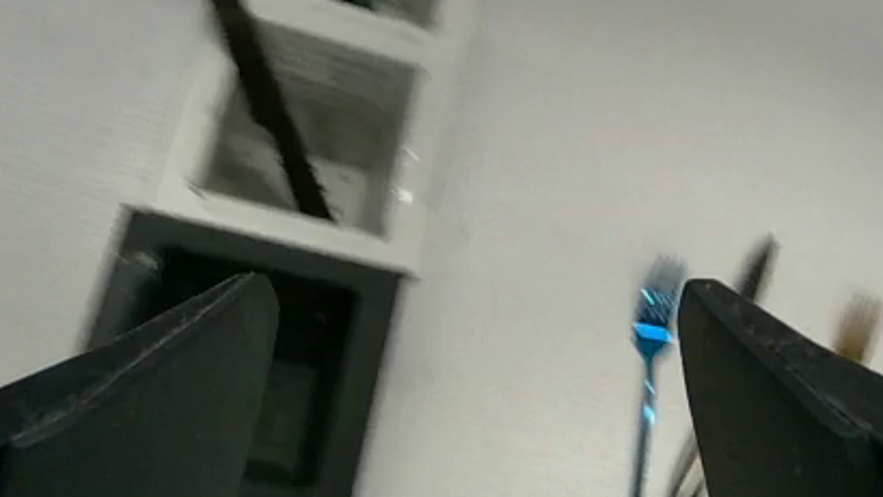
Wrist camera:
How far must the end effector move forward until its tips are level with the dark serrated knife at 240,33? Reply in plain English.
Something like 16.9 centimeters.

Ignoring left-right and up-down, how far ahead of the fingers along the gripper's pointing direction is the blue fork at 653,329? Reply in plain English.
17.2 centimeters more.

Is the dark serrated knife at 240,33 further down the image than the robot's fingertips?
Nope.

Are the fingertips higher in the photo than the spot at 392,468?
Yep.

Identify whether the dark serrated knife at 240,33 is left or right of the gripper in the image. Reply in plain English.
Pretty sure it's left.

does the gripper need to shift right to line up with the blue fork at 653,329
yep

